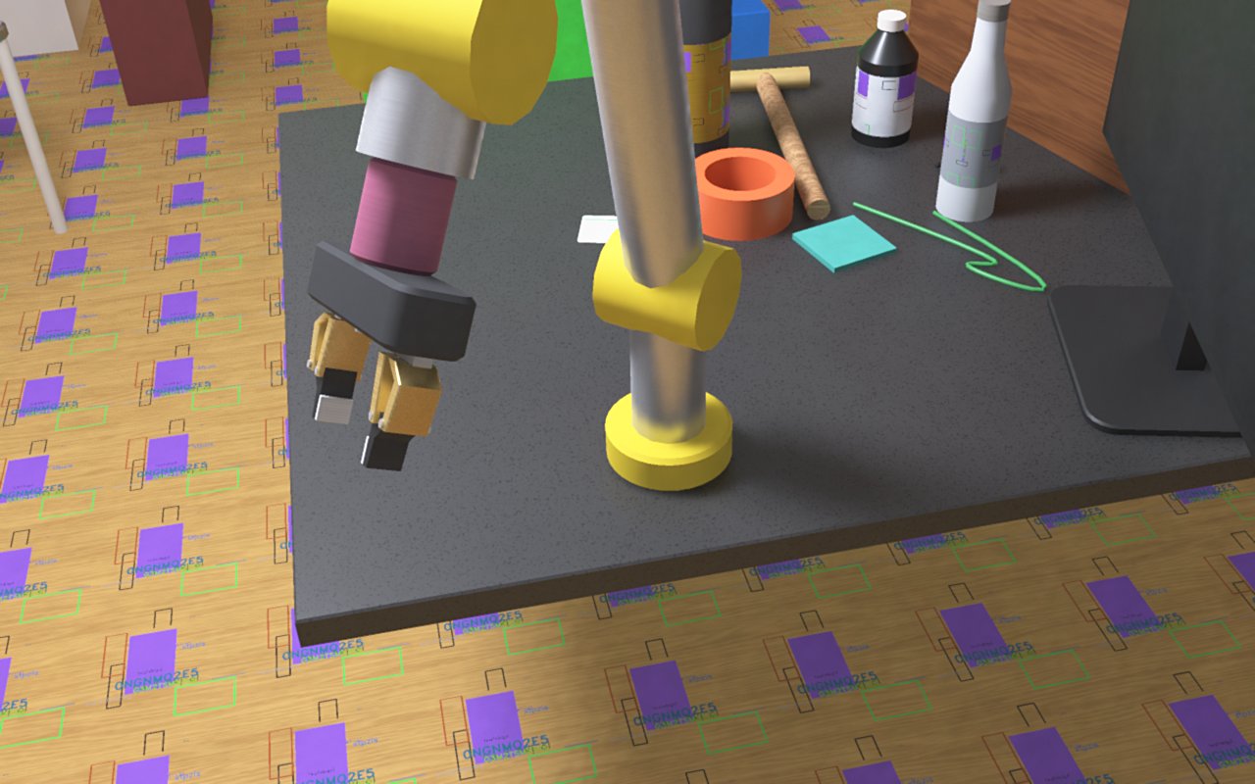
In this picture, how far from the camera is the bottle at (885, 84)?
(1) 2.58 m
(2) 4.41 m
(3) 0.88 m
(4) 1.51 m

4

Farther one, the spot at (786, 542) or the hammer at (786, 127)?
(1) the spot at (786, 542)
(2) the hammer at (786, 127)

2

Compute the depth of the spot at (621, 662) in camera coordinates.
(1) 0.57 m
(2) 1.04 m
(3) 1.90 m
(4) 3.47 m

3

